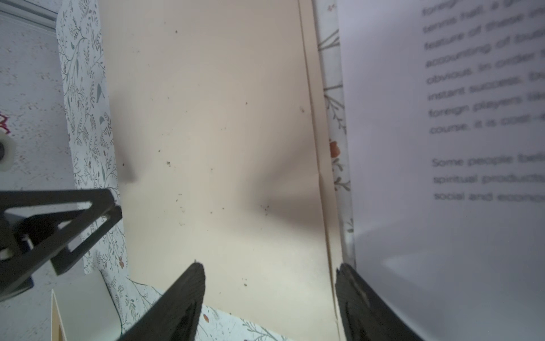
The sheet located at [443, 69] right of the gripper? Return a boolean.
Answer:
True
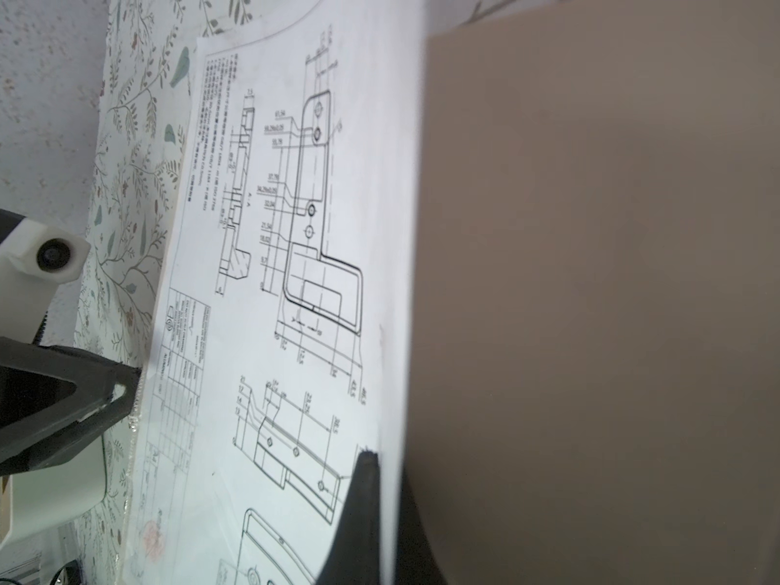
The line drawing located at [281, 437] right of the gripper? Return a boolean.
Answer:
False
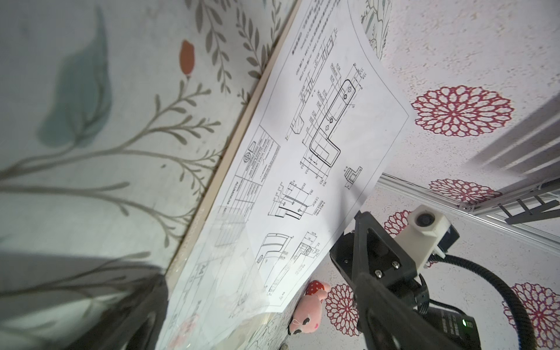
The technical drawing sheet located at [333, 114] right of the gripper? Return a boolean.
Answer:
True
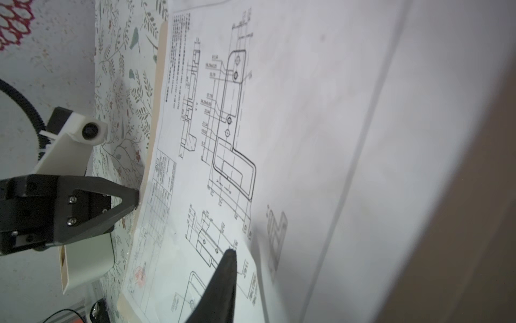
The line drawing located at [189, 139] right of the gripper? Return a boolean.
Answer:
False
